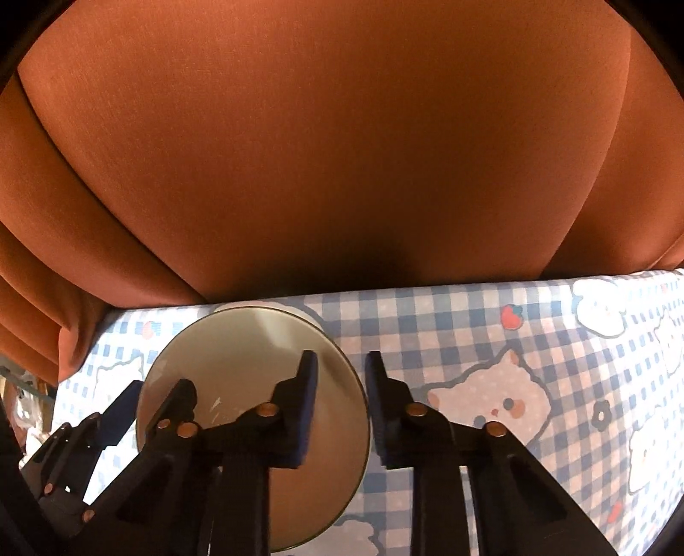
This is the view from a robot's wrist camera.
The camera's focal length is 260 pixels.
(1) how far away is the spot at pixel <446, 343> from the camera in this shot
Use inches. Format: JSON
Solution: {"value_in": 7.0}
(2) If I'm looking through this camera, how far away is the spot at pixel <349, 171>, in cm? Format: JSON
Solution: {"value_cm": 12.1}
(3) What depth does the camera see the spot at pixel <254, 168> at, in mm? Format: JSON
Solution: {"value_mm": 115}
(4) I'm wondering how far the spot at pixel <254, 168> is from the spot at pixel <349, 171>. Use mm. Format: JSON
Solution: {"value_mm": 48}
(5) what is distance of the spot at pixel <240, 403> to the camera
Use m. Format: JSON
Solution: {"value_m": 0.139}
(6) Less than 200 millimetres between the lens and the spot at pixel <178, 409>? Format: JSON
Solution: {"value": true}
